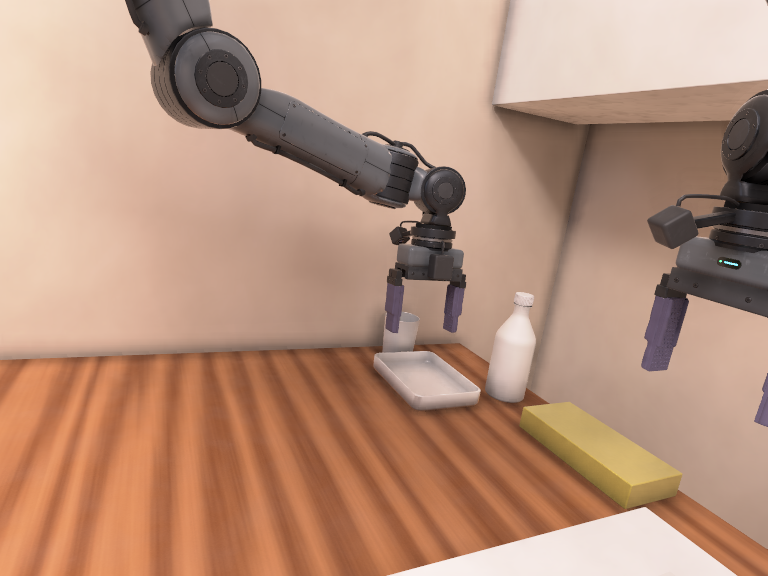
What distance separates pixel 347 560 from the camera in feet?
1.530

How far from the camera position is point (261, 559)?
0.454 metres

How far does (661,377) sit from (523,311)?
35.1 cm

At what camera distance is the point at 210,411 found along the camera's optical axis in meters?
0.693

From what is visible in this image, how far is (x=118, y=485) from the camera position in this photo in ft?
1.715

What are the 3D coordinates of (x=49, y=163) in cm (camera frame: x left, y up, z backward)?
(49.0, 18.2, -71.5)

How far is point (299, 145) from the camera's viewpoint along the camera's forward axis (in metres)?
0.597

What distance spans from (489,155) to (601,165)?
0.269 m

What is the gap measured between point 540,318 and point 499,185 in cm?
36.7

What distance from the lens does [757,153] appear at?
14.56 inches

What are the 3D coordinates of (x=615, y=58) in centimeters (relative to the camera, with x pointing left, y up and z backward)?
(-34.7, 34.4, -73.2)

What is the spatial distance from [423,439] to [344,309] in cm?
36.0

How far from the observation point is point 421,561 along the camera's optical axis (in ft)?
1.567

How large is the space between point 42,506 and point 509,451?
560 millimetres

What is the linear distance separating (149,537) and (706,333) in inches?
36.03

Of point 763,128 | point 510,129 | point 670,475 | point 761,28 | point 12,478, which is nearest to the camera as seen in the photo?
point 763,128

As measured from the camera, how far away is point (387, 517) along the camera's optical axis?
0.532 meters

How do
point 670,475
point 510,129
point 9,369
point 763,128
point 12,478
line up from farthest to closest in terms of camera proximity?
point 510,129 → point 9,369 → point 670,475 → point 12,478 → point 763,128

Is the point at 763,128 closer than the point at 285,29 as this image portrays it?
Yes

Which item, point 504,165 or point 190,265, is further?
point 504,165

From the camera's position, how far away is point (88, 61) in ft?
2.301

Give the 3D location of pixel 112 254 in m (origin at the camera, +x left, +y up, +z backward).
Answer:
(0.435, 0.054, -0.781)

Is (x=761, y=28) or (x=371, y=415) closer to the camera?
(x=761, y=28)
